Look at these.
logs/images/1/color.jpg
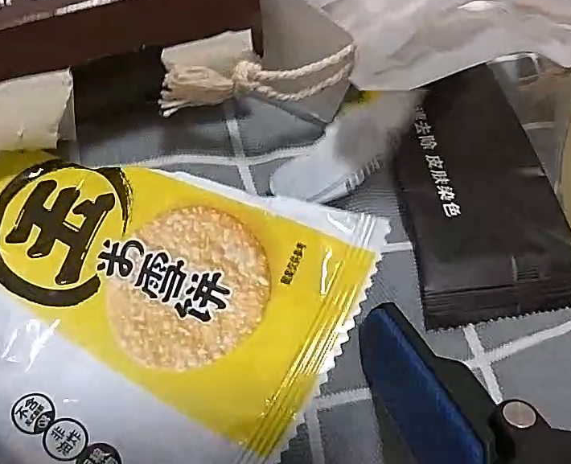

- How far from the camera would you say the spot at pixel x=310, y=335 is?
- 4.1 inches
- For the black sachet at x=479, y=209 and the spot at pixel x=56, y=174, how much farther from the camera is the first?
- 0.9 inches
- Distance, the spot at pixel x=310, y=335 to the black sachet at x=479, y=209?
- 3.0 inches
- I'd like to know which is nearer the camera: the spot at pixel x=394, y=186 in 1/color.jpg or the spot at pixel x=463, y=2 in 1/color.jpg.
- The spot at pixel x=463, y=2 in 1/color.jpg
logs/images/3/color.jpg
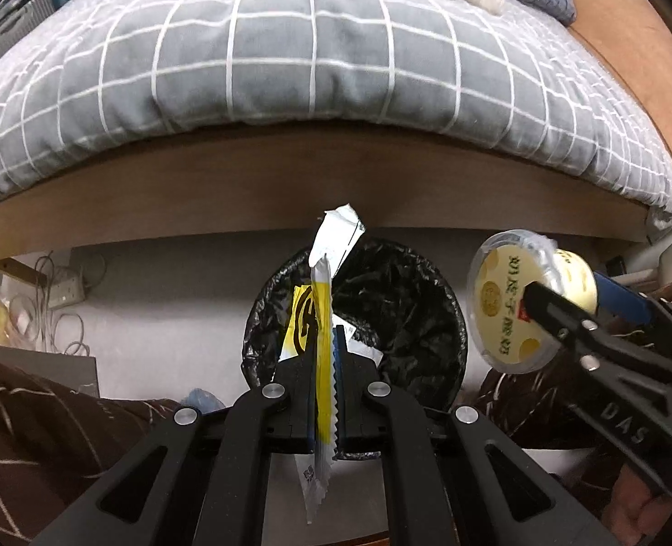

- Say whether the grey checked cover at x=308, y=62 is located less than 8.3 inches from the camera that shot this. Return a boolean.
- True
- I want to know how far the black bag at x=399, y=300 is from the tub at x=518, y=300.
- 11.9 inches
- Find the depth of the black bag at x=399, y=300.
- 16.9 inches
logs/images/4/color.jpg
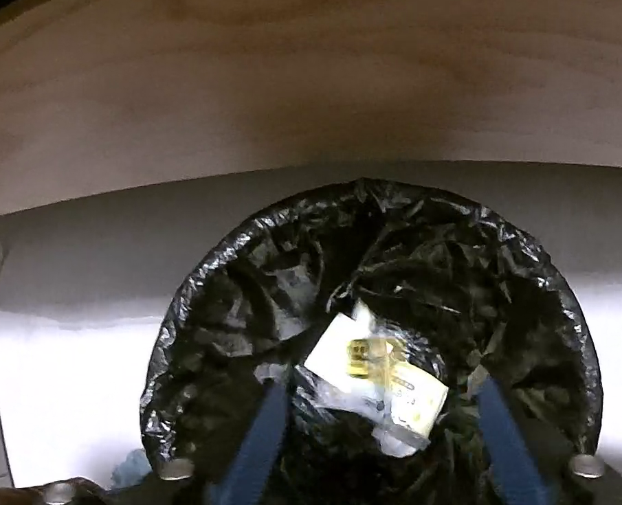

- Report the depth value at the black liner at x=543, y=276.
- 8.8 inches
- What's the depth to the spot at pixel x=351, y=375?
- 16.8 inches
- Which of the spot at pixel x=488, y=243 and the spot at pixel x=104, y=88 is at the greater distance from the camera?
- The spot at pixel x=488, y=243
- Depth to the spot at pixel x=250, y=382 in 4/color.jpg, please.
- 13.1 inches
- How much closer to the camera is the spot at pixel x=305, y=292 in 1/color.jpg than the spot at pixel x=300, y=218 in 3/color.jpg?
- 8.8 inches
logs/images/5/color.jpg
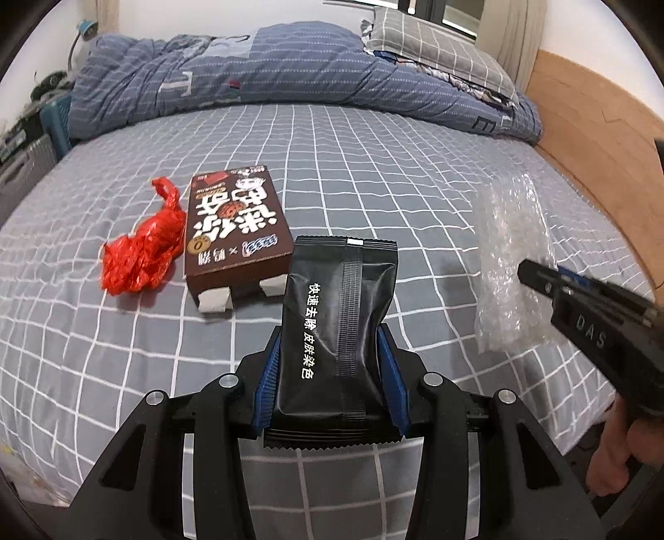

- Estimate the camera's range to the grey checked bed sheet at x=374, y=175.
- 15.2 inches
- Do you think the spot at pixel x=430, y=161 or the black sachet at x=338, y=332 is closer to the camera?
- The black sachet at x=338, y=332
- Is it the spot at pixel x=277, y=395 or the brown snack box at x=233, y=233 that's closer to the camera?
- The spot at pixel x=277, y=395
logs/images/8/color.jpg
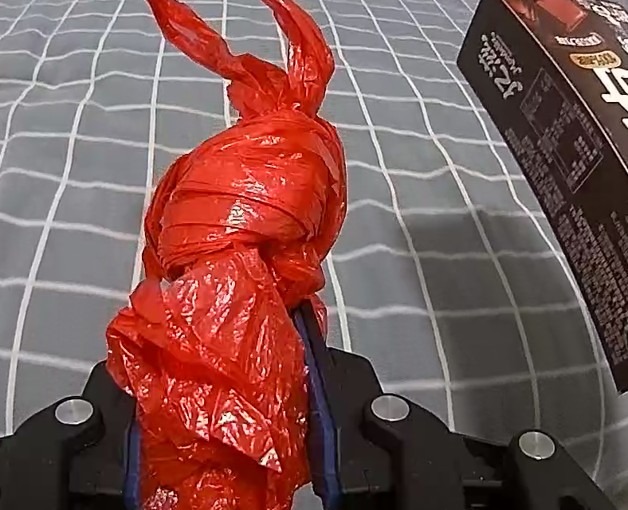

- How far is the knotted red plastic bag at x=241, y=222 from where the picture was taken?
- 4.1 inches
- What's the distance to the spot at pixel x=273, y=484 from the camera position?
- 2.9 inches
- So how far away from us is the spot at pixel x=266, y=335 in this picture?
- 3.4 inches
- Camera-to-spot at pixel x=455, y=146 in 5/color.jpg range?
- 23.5 inches
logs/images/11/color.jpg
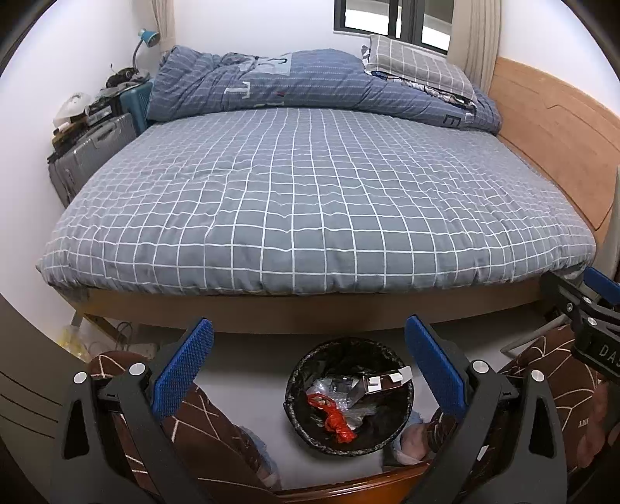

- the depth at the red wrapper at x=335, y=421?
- 18.4 inches
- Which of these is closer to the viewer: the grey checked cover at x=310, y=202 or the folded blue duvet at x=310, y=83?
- The grey checked cover
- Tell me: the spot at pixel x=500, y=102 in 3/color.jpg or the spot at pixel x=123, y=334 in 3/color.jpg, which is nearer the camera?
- The spot at pixel x=500, y=102 in 3/color.jpg
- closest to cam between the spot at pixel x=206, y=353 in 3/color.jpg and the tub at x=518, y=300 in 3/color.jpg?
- The tub at x=518, y=300 in 3/color.jpg
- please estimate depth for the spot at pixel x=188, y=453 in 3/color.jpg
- 1.9 inches
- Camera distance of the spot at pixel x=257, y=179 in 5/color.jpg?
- 10.0 inches
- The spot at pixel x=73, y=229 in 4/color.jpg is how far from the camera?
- 21.8 inches
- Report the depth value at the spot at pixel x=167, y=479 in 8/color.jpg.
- 3.0 inches
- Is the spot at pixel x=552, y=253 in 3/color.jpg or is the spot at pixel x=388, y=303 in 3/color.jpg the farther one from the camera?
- The spot at pixel x=388, y=303 in 3/color.jpg
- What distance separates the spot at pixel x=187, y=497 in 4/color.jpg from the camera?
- 2.7 inches
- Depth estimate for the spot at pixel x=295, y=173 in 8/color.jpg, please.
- 4.5 inches
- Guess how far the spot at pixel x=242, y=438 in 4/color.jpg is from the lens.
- 3.4 inches
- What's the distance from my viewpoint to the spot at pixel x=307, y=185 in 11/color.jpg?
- 19.0 inches
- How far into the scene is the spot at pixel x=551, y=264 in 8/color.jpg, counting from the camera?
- 10.7 inches
